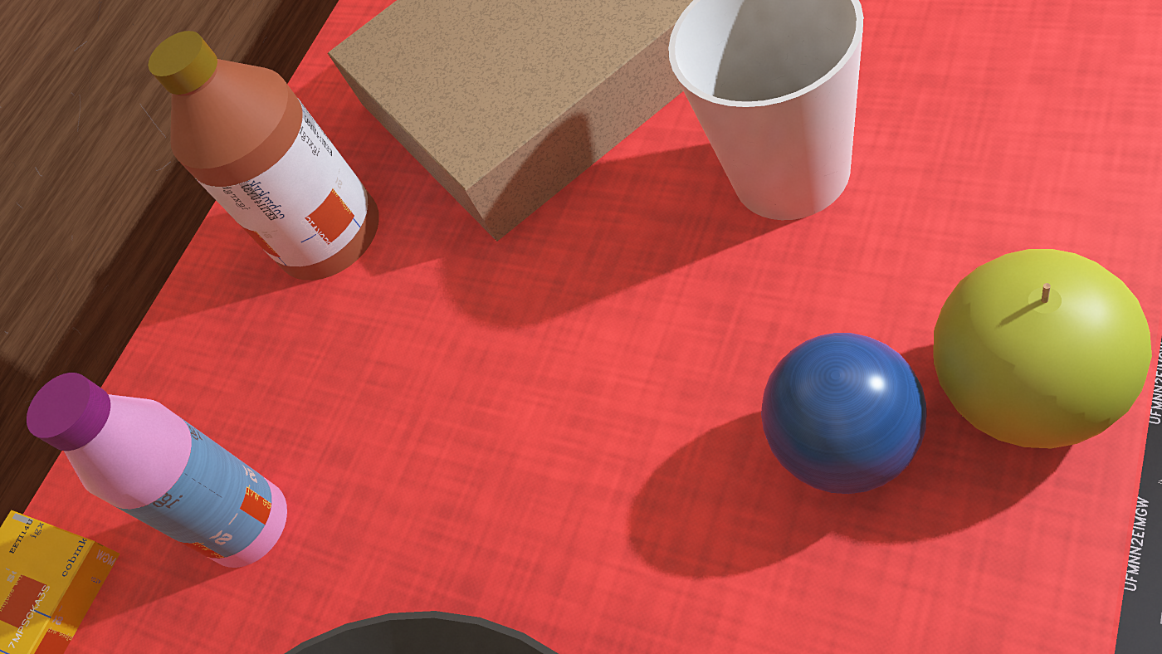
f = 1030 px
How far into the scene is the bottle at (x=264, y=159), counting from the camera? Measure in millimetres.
534mm
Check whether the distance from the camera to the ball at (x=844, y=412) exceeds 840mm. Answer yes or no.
no
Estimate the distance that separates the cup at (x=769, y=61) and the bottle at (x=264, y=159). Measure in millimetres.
265mm
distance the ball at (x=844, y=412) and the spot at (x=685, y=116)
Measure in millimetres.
249mm
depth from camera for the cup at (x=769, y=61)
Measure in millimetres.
530mm
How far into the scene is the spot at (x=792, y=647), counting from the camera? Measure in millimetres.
429mm
